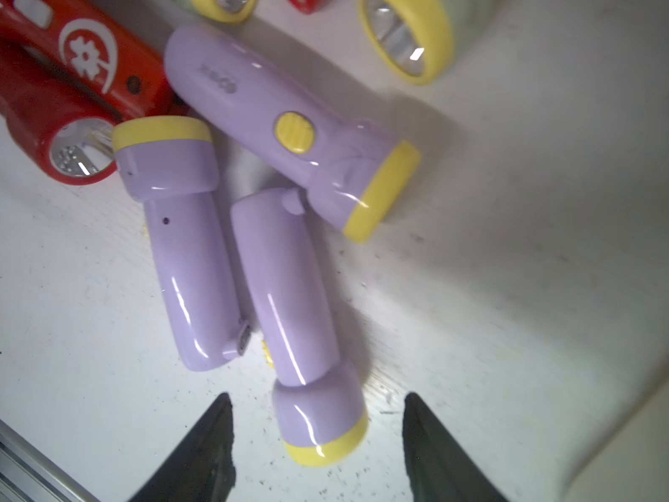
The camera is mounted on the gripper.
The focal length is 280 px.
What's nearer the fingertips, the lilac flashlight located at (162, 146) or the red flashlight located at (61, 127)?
lilac flashlight
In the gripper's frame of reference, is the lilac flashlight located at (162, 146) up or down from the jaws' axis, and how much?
up 6.9 cm
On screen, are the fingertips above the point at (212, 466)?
yes
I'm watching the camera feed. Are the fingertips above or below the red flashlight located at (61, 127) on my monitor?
below
